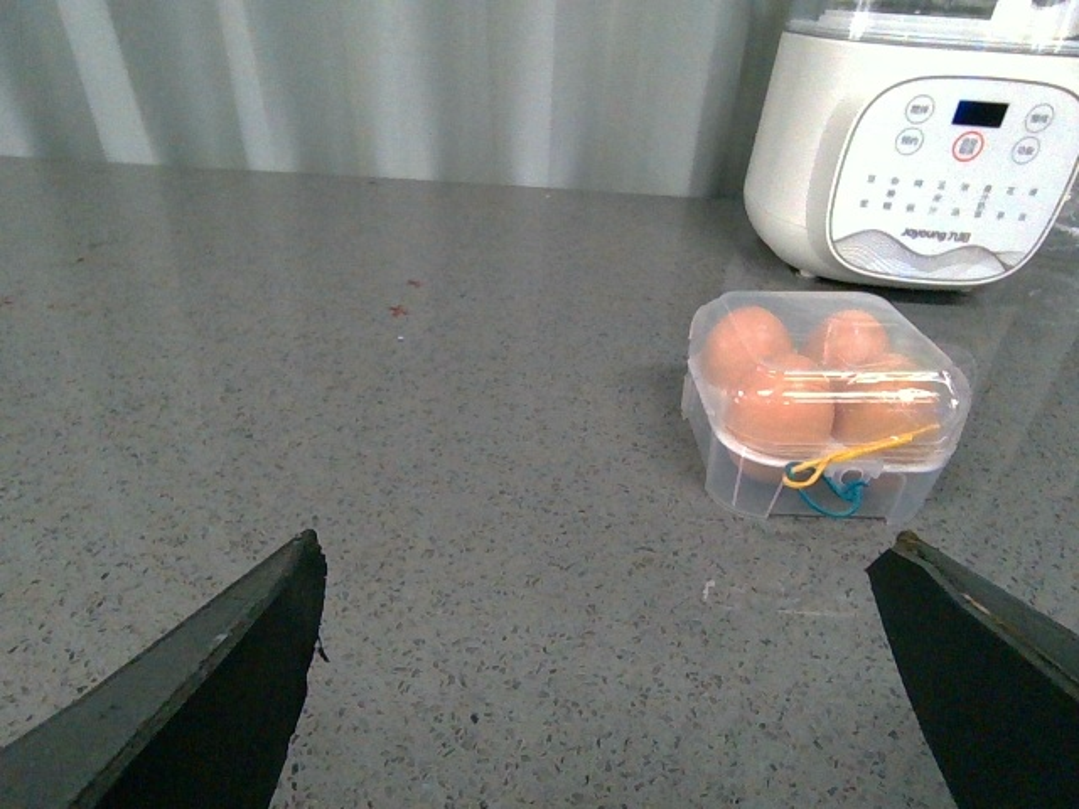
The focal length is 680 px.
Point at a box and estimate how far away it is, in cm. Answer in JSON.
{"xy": [826, 383], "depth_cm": 25.8}
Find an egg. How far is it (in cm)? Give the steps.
Position in the image: (751, 336)
Endpoints: (701, 368), (778, 320)
Size in the image = √((778 - 701)² + (368 - 320)²) = 91 px
True size ≈ 4.1 cm
Depth = focal length × true size / size in the image = 680 × 4.1 / 91 = 30.6 cm
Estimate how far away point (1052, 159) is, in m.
0.428
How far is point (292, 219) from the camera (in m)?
0.614
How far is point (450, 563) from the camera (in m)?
0.247
